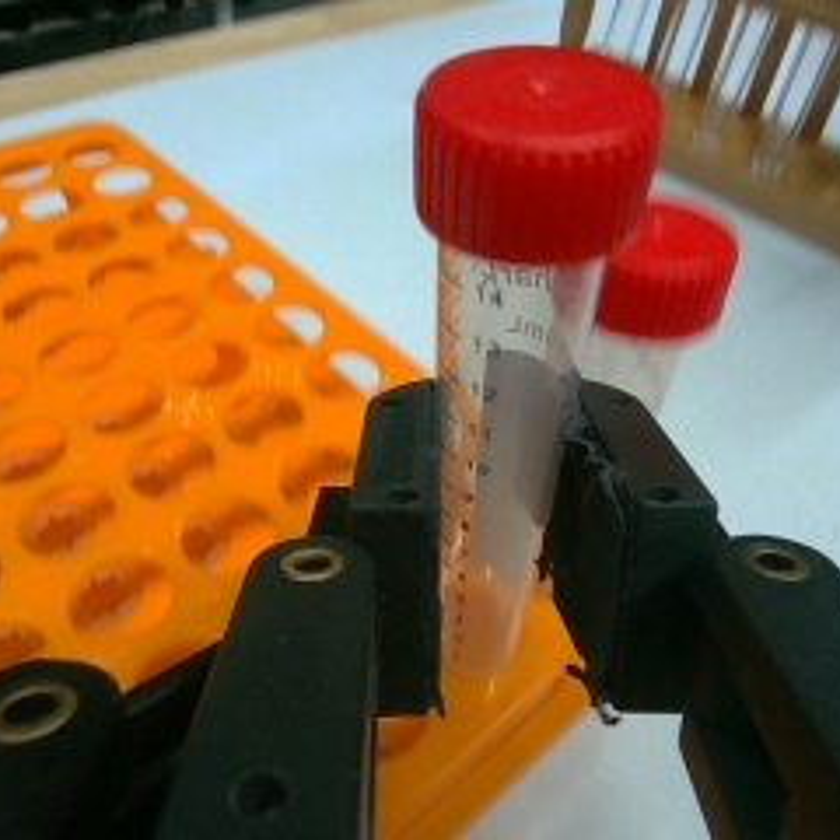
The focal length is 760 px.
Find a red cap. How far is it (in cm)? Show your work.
Location: (537, 113)
Edges: (418, 154), (656, 154)
Apparent size = 656 - 418 = 238 px
Real size ≈ 1.6 cm
Depth = focal length · real size / apparent size = 760 · 1.6 / 238 = 5.1 cm
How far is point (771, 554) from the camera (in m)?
0.073
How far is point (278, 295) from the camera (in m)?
0.201
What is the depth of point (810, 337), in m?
0.280
